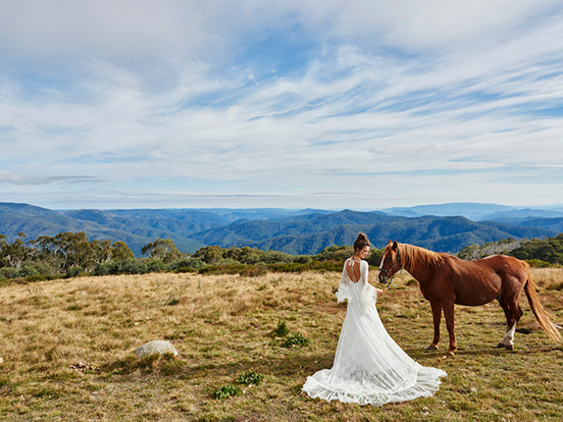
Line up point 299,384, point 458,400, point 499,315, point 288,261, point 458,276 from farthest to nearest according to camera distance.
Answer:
point 288,261
point 499,315
point 458,276
point 299,384
point 458,400

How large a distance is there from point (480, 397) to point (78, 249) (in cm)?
7936

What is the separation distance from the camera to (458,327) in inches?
370

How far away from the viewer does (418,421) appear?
15.3 feet

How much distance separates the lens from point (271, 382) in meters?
6.50

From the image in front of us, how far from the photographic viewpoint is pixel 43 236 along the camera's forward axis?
75414 mm

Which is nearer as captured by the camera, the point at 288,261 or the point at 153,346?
the point at 153,346

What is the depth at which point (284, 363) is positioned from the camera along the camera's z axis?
24.7 ft

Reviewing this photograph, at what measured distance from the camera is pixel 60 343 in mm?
9224

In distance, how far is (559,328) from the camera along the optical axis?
8678mm

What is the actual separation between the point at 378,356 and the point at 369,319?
71cm

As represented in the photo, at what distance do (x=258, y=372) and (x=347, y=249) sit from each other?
60153 mm

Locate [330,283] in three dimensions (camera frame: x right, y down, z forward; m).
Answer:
(2.95, 4.34, 18.22)

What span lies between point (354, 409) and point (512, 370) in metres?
3.69

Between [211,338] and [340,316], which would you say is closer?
[211,338]

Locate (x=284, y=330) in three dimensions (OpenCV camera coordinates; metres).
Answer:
(0.10, 3.76, 9.68)

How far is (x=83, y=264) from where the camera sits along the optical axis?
67.8 meters

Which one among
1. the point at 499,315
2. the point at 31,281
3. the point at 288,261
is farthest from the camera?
the point at 288,261

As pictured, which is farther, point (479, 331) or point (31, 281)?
point (31, 281)

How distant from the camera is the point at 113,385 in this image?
22.1 feet

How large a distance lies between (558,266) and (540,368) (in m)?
27.0

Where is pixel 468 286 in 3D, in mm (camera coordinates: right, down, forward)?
(4578, 1867, 7386)

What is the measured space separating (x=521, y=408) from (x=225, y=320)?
8.89 m
